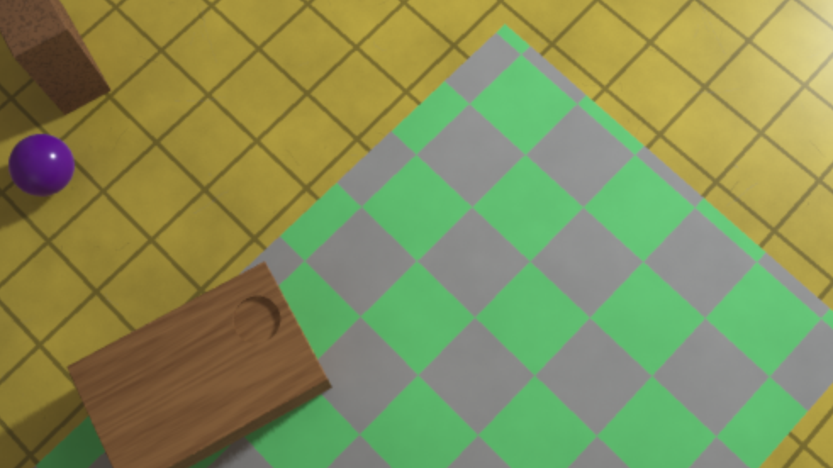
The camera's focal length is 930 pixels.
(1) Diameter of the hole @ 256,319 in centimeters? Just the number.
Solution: 2.9
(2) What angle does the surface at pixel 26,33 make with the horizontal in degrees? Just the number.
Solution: 0
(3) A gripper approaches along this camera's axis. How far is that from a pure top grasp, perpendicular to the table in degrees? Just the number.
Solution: 14
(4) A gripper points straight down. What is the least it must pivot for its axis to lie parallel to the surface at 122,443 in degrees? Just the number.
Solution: 90
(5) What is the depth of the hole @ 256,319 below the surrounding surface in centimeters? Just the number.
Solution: 0.3
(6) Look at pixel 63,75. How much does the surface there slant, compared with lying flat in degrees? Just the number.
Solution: 90
